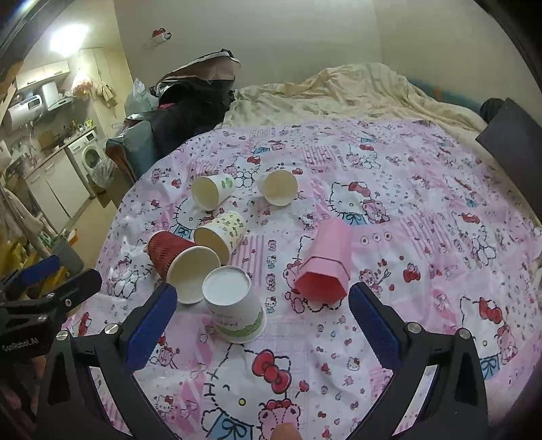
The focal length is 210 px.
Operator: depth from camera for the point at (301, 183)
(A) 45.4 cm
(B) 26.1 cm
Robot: (A) 45.4 cm
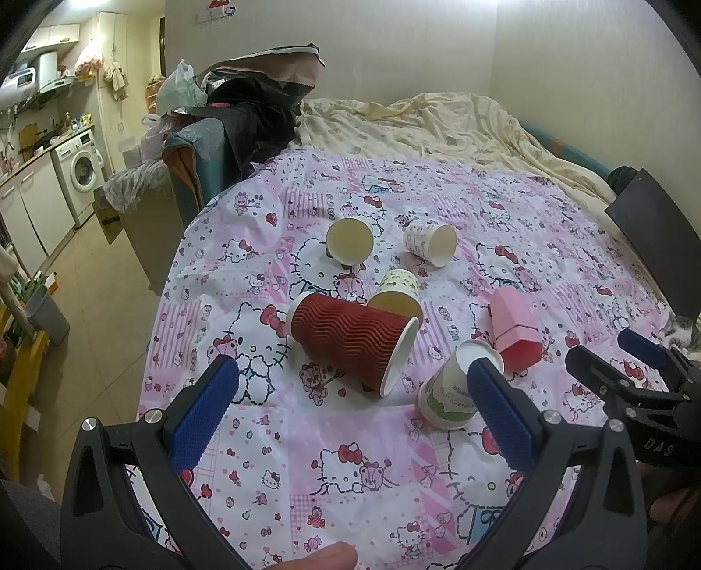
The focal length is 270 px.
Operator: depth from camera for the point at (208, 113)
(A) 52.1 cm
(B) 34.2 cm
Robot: (A) 52.1 cm
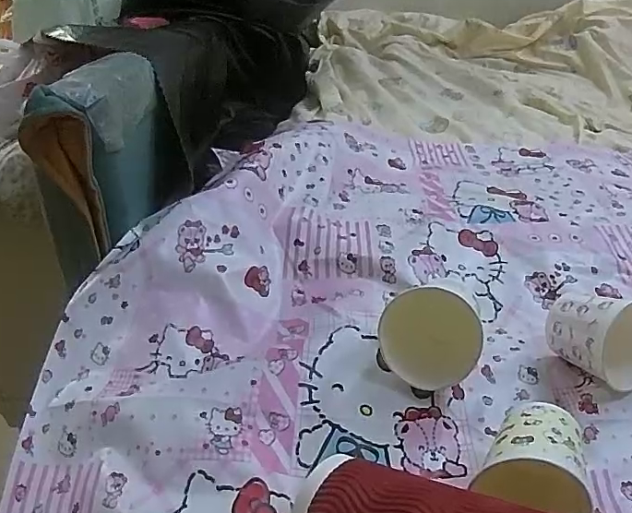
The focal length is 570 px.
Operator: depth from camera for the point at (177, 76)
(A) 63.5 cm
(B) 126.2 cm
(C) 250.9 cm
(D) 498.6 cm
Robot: (A) 63.5 cm
